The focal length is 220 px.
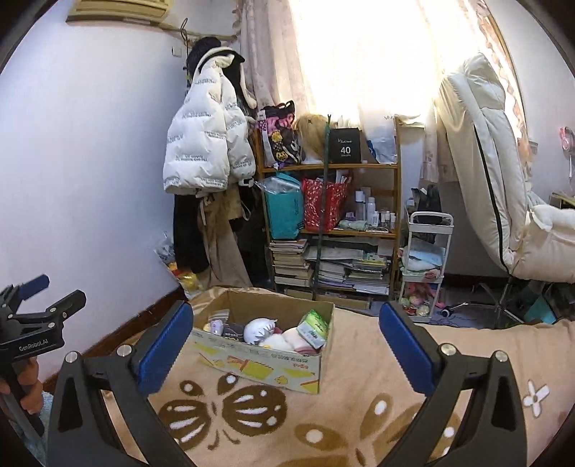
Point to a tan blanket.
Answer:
(359, 413)

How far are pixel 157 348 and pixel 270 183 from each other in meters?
1.03

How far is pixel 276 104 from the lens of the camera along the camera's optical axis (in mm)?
1115

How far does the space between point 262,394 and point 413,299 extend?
0.93 meters

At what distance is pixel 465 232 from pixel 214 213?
1.45 metres

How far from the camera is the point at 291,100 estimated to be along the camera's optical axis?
0.96 m

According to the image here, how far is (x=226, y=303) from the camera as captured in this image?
1.556ft

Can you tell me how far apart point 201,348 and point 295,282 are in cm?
89.5

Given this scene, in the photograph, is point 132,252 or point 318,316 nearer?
point 318,316

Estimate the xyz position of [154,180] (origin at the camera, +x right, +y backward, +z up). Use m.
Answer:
(-0.788, -1.124, 0.349)

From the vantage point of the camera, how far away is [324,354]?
0.992 ft

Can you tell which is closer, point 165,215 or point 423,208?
point 423,208

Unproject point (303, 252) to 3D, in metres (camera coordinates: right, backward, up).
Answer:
(0.090, -1.164, -0.070)

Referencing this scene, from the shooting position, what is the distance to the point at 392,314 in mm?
93

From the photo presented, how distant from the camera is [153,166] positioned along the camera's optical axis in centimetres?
110.6

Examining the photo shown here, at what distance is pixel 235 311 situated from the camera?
19.21 inches

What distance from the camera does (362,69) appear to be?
842 mm
